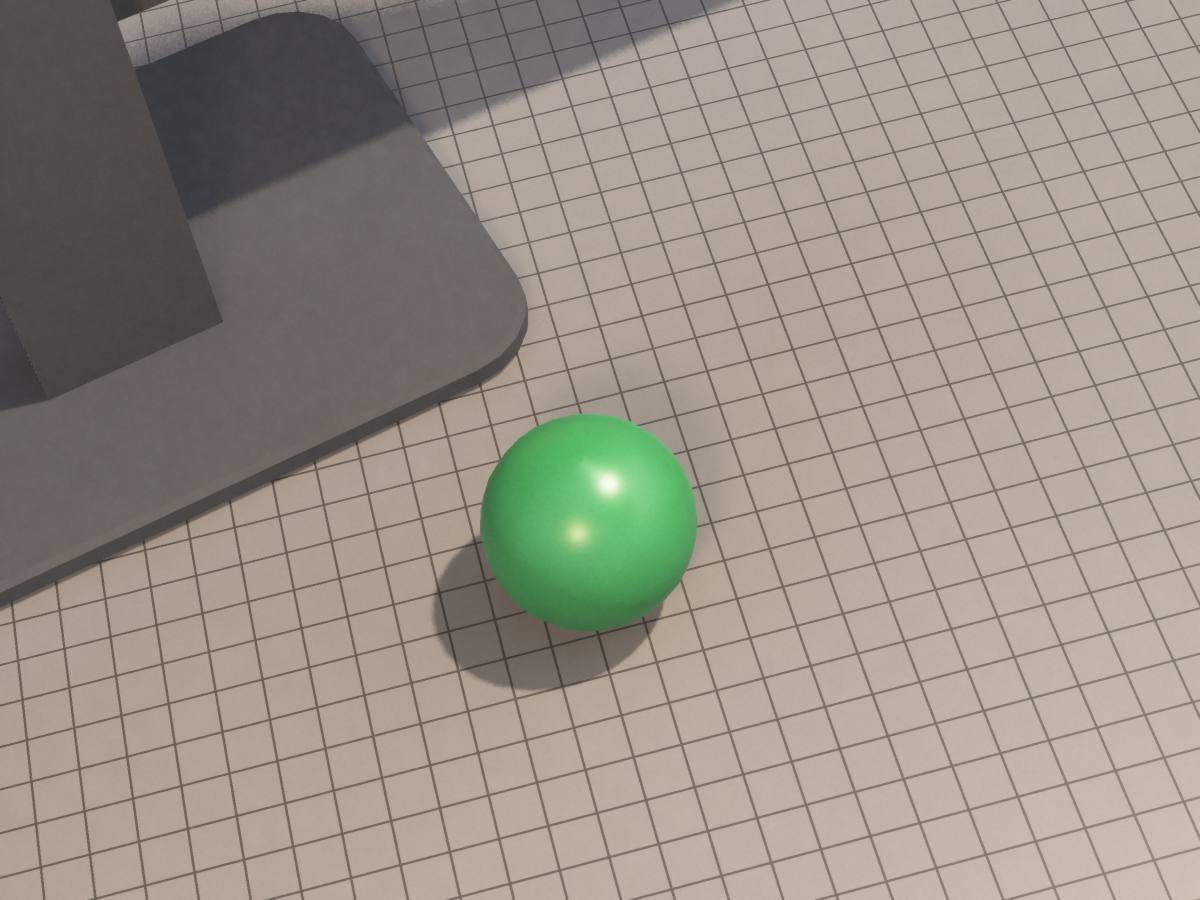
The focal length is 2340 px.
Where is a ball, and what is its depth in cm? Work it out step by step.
Location: (588, 522)
Endpoints: (480, 522), (696, 522)
Apparent size = 696 − 480 = 216 px
Actual size ≈ 5.5 cm
Distance from the camera = focal length × actual size / apparent size = 2340 × 5.5 / 216 = 59.6 cm
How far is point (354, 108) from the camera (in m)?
0.73
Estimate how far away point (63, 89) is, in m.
0.60
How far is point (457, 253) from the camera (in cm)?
69.4
